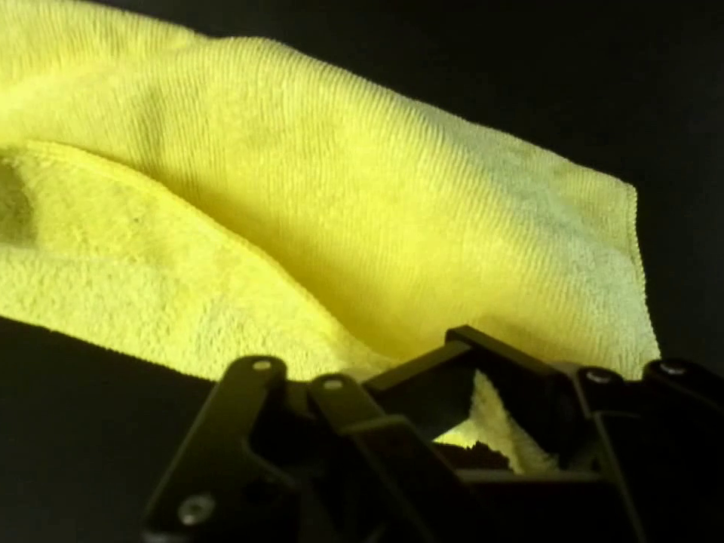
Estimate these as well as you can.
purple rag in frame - N.
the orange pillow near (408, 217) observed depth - No orange pillow in this image.
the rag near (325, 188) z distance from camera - 183 mm.
